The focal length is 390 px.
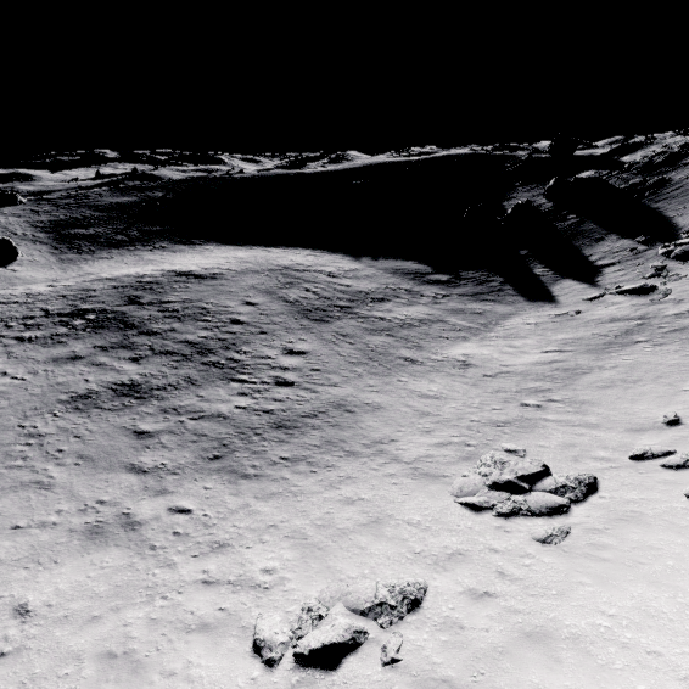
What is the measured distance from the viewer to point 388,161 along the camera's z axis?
2695 inches

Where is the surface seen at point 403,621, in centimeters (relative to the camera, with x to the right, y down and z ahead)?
(113, 530, 775)

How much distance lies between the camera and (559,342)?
20.5 meters

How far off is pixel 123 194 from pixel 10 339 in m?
50.5

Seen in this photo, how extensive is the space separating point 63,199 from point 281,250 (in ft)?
142

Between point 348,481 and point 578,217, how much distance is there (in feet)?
112

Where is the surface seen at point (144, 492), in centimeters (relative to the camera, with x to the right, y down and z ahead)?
(-629, 461, 1235)

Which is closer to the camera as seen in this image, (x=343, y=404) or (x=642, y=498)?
(x=642, y=498)

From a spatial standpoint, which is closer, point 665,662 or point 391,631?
point 665,662

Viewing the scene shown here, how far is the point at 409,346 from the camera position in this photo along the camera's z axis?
2212cm

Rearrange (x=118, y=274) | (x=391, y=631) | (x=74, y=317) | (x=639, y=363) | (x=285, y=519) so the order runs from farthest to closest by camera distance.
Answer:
1. (x=118, y=274)
2. (x=74, y=317)
3. (x=639, y=363)
4. (x=285, y=519)
5. (x=391, y=631)

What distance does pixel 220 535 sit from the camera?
34.9ft

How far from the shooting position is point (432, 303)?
2800 centimetres

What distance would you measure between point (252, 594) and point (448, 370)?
13.6 m

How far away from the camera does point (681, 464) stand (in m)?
10.5

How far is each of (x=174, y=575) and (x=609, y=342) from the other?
2000 cm

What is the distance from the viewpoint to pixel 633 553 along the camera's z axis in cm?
820

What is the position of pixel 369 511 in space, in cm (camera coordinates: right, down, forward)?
(68, 457, 1092)

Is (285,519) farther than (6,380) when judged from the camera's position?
No

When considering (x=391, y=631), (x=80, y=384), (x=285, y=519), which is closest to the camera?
(x=391, y=631)

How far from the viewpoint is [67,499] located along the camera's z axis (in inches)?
474

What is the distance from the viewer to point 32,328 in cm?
2405

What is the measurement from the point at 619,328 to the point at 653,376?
18.0 ft
